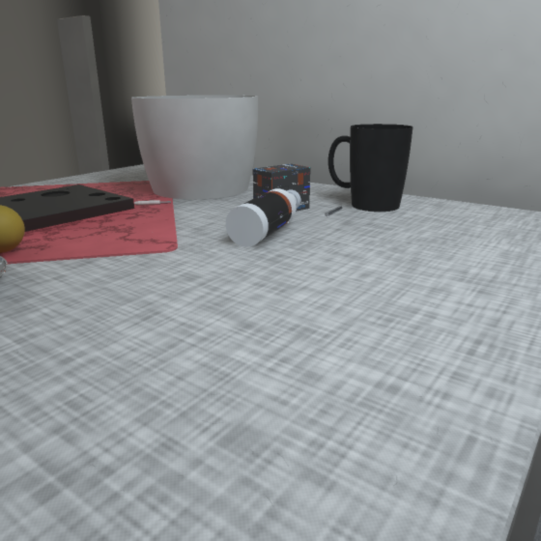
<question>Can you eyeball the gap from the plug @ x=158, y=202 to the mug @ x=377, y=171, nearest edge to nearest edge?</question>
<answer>27.1 centimetres.</answer>
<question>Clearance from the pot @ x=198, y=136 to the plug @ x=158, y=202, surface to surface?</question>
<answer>3.7 centimetres.</answer>
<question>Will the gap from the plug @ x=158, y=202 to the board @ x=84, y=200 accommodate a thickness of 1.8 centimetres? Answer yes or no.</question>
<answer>No.</answer>
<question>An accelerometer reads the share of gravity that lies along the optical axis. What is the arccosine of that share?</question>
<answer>69°.</answer>
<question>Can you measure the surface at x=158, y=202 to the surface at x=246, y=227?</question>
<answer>26.5 centimetres.</answer>
